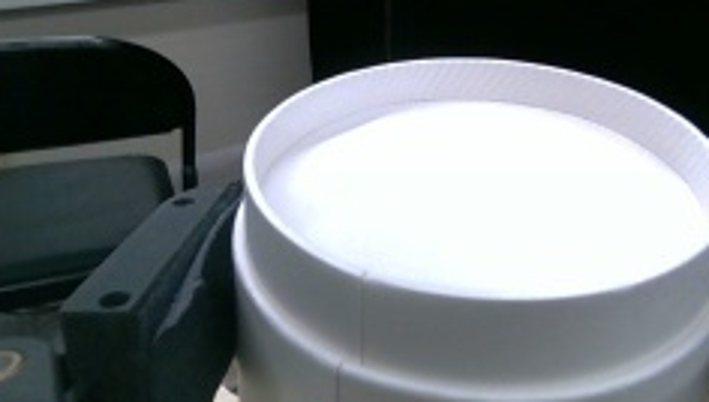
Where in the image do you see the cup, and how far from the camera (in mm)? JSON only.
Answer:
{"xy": [488, 256], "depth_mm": 73}

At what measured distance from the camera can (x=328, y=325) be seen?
67 mm

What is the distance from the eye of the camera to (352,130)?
0.336 ft

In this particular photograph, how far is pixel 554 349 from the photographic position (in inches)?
2.40

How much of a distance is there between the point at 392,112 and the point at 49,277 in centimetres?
101.4

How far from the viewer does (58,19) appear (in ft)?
4.55

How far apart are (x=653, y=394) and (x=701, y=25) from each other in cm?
113.0

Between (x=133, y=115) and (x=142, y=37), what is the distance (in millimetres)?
654

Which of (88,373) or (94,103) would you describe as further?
(94,103)

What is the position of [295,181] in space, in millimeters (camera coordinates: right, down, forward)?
(-8, -3, 89)

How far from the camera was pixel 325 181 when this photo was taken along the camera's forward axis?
0.09 m

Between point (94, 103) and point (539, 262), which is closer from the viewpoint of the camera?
point (539, 262)

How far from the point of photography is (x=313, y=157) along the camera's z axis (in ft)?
0.31

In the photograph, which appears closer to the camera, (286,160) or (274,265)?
(274,265)

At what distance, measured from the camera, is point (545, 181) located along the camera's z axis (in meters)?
0.09

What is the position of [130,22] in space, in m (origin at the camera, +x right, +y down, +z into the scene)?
(-0.495, -0.399, 1.475)

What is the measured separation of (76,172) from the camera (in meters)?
1.25
